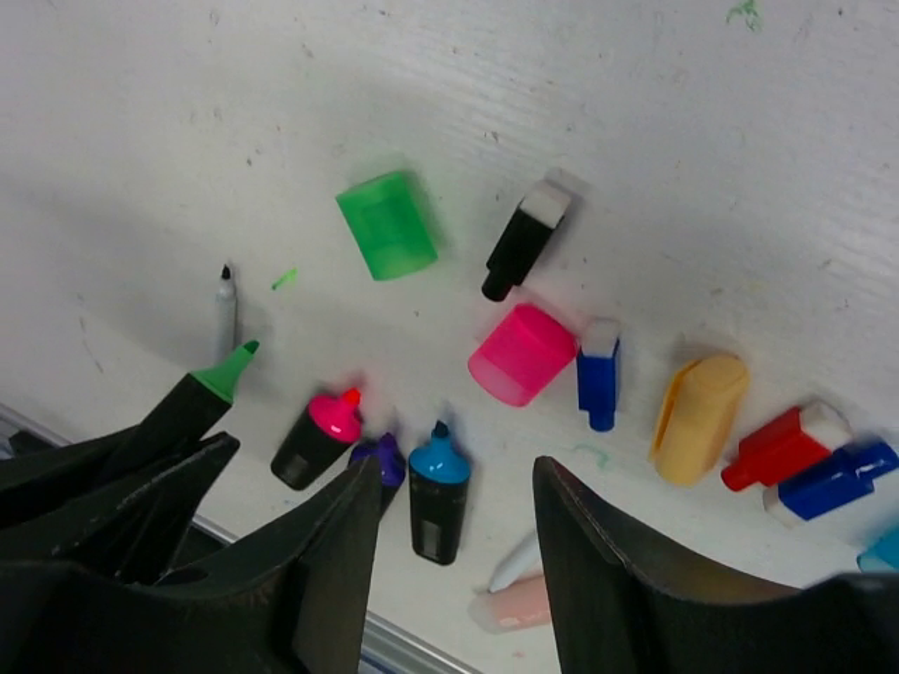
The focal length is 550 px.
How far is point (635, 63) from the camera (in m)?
0.133
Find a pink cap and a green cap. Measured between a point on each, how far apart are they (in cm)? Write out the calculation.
Pink cap: pixel (528, 347), depth ≈ 17.7 cm
Green cap: pixel (382, 214), depth ≈ 17.2 cm
Difference across the image ≈ 6.2 cm
Depth difference = 17.7 - 17.2 = 0.5 cm
Distance = √(difference across the image² + depth difference²) = √(6.2² + 0.5²) = 6.2 cm
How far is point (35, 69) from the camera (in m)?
0.212
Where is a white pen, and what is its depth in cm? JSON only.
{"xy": [523, 558], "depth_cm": 25.7}
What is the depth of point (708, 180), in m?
0.141
